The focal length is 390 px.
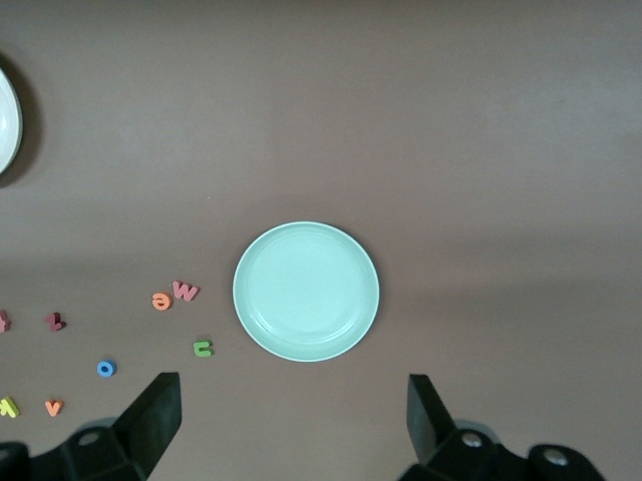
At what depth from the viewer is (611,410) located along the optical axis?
560 mm

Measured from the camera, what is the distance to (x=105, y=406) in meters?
0.606

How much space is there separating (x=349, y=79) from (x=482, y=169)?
0.690 ft

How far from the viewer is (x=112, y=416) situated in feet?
1.997

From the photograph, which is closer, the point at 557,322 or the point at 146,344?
the point at 557,322

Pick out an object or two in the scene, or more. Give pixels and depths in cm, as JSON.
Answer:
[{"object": "green plate", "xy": [306, 291], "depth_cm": 55.0}]

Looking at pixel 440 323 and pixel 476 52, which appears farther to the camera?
pixel 440 323

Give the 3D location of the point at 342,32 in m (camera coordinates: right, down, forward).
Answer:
(0.024, -0.267, 0.492)

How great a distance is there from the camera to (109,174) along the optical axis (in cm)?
54.0

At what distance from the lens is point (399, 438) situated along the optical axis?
58.8 centimetres

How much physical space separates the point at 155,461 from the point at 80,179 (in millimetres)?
533

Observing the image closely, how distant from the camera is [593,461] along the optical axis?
0.576 meters

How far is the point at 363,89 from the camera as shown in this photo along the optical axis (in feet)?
1.648

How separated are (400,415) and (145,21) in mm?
655

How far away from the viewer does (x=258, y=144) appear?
0.522 meters

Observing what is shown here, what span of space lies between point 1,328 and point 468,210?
27.90 inches

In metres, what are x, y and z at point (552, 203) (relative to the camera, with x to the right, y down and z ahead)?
(0.305, -0.051, 0.515)
